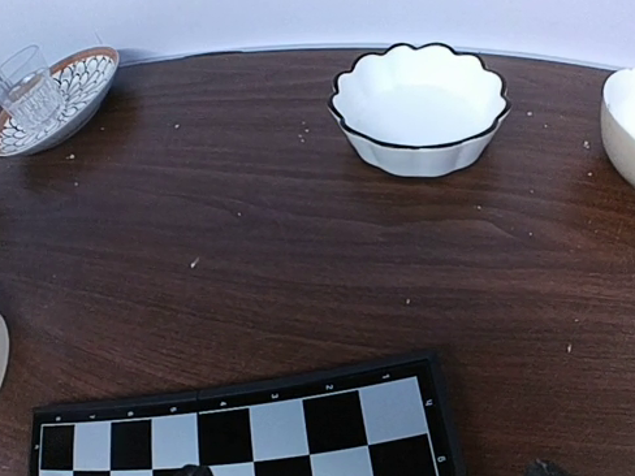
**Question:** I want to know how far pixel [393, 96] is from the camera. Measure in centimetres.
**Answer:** 37.2 cm.

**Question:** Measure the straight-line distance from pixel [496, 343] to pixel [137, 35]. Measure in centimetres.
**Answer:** 58.4 cm.

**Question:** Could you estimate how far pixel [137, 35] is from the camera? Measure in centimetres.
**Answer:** 54.3 cm.

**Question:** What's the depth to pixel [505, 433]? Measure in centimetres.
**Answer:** 21.3 cm.

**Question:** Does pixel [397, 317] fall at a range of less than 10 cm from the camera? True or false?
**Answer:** False.

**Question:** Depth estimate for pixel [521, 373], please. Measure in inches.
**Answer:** 9.1 in.

